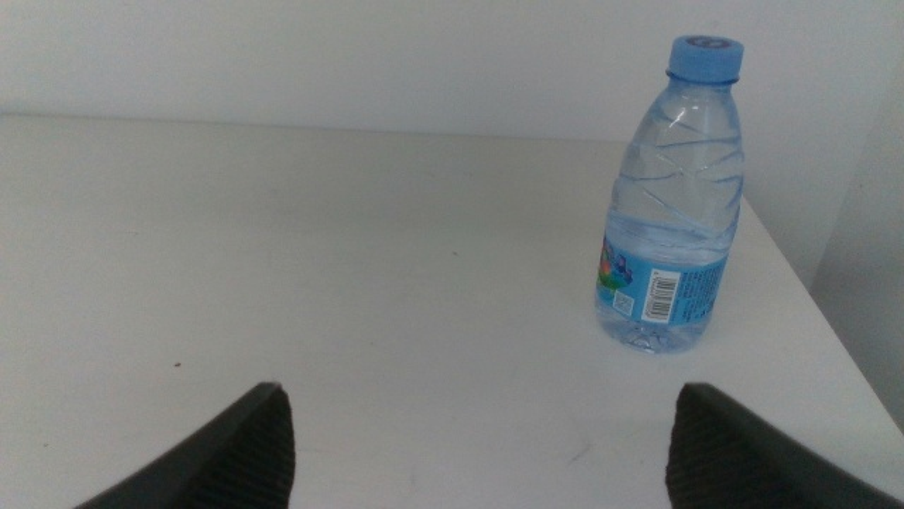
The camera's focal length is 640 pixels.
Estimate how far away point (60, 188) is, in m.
0.51
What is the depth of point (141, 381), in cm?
33.5
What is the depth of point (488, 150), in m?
0.60
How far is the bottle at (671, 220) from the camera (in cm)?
33.3
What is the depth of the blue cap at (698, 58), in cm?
27.8
